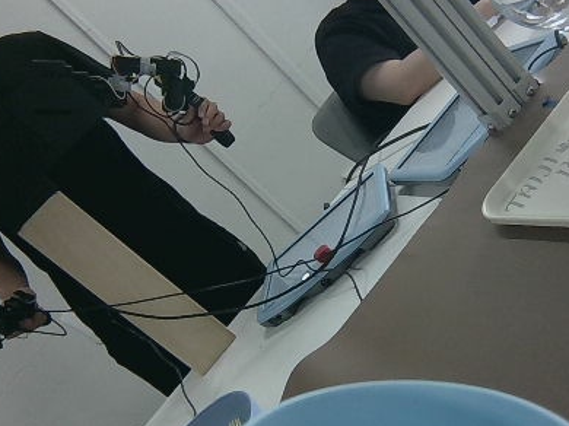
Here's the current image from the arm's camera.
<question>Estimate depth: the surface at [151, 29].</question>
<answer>2.47 m.</answer>
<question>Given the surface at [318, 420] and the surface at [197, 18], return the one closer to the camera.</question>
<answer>The surface at [318, 420] is closer.</answer>
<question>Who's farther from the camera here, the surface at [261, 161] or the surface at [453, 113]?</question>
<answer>The surface at [261, 161], I'd say.</answer>
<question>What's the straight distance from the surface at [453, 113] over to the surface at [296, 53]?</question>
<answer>It comes to 1.62 m.</answer>
